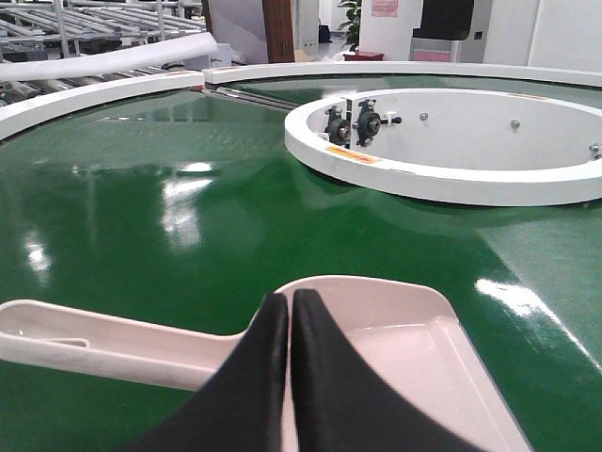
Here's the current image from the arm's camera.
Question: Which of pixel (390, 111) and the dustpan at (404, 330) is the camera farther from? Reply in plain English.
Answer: Between pixel (390, 111) and the dustpan at (404, 330), the greater distance from the camera belongs to pixel (390, 111).

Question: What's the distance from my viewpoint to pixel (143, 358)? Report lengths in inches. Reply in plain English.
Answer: Looking through the camera, pixel (143, 358) is about 9.7 inches away.

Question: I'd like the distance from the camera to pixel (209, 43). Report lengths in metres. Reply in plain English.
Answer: From the lens, pixel (209, 43) is about 1.755 metres away.

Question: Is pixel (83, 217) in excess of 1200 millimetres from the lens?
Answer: No

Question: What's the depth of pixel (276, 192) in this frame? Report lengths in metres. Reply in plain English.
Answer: In this image, the depth of pixel (276, 192) is roughly 0.619 metres.

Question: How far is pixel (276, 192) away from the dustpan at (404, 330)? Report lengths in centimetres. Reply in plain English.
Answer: Measured in 3D, the distance from pixel (276, 192) to the dustpan at (404, 330) is 30.4 centimetres.

